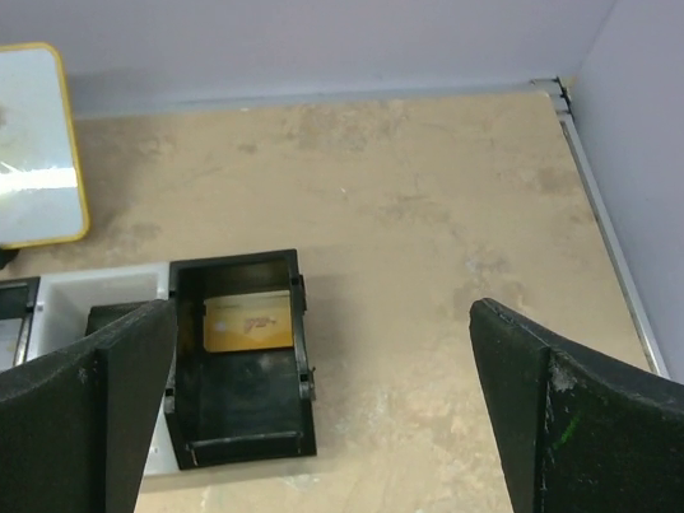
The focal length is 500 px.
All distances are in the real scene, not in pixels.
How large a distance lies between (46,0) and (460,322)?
56.7cm

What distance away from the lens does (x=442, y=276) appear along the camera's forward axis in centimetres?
54.5

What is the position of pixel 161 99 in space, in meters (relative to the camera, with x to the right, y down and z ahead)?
(-0.243, -0.210, 0.659)

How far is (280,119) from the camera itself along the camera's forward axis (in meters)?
0.65

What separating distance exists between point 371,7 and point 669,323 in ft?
1.53

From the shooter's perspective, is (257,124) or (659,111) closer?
(659,111)

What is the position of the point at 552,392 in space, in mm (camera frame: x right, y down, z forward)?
(41, 27, 98)

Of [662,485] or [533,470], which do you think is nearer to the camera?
[662,485]

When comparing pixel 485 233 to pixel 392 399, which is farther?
pixel 485 233

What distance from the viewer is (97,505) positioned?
98 mm

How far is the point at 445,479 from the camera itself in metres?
0.45

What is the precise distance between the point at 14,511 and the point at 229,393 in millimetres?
421

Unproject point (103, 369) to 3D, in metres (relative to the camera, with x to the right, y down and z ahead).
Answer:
(-0.049, 0.023, 0.100)

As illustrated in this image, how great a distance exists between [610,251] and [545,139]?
16.5 cm

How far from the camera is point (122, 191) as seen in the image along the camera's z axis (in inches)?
23.46

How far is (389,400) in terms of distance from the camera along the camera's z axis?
0.48 metres

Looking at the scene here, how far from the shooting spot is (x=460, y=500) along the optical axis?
441 millimetres

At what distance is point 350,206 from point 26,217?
35.8 cm

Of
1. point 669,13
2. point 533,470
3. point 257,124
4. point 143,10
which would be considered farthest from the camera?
point 257,124

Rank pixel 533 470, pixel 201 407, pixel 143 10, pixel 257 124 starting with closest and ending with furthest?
pixel 533 470 → pixel 201 407 → pixel 143 10 → pixel 257 124

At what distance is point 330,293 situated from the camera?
535mm

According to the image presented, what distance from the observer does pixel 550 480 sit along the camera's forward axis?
99mm

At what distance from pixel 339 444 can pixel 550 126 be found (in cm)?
47.2
